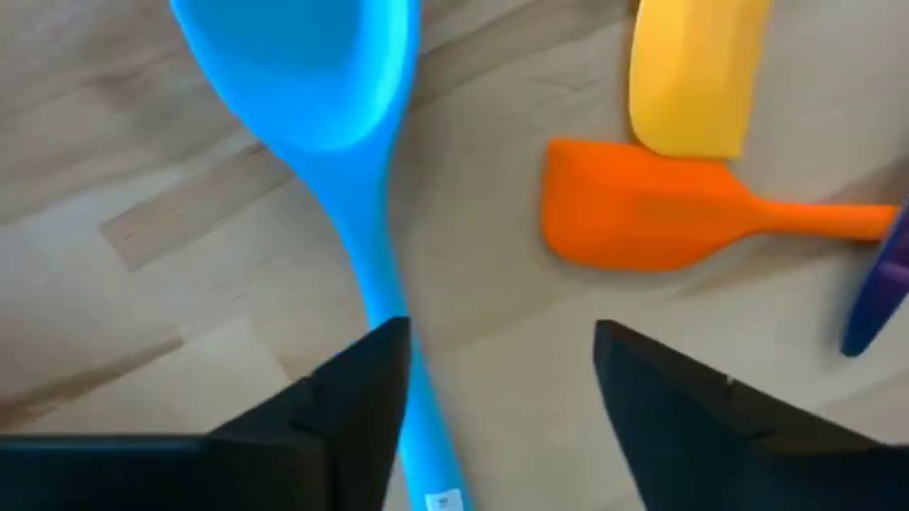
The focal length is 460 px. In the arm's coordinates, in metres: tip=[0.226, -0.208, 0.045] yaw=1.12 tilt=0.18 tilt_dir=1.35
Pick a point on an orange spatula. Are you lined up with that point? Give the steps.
Orange spatula: pixel (668, 226)
Where the gripper would land: (466, 278)
Error right in the image ~ 0.063 m
Error up in the image ~ 0.017 m
Image right, in the arm's axes = (cos(yaw), sin(yaw)) = (cos(1.12), sin(1.12)) = (0.436, 0.900)
Image up, in the arm's axes = (-sin(yaw), cos(yaw)) = (-0.900, 0.436)
Move = error right * image right + error up * image up = 0.063 * (0.436, 0.900) + 0.017 * (-0.900, 0.436) = (0.012, 0.064) m
New position = tip + move = (0.226, -0.208) + (0.012, 0.064) = (0.238, -0.144) m
Length of the move = sqrt(0.012**2 + 0.064**2) = 0.065 m
Lined up (within 0.02 m)? 0.065 >= 0.02, so no
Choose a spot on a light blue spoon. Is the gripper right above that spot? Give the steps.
Light blue spoon: pixel (348, 169)
Where the gripper would land: (466, 278)
Error right in the image ~ -0.034 m
Error up in the image ~ 0.037 m
Image right, in the arm's axes = (cos(yaw), sin(yaw)) = (cos(1.12), sin(1.12)) = (0.436, 0.900)
Image up, in the arm's axes = (-sin(yaw), cos(yaw)) = (-0.900, 0.436)
Move = error right * image right + error up * image up = -0.034 * (0.436, 0.900) + 0.037 * (-0.900, 0.436) = (-0.048, -0.014) m
New position = tip + move = (0.226, -0.208) + (-0.048, -0.014) = (0.178, -0.222) m
Length of the move = sqrt((-0.048)**2 + (-0.014)**2) = 0.050 m
Lined up (within 0.02 m)? 0.050 >= 0.02, so no
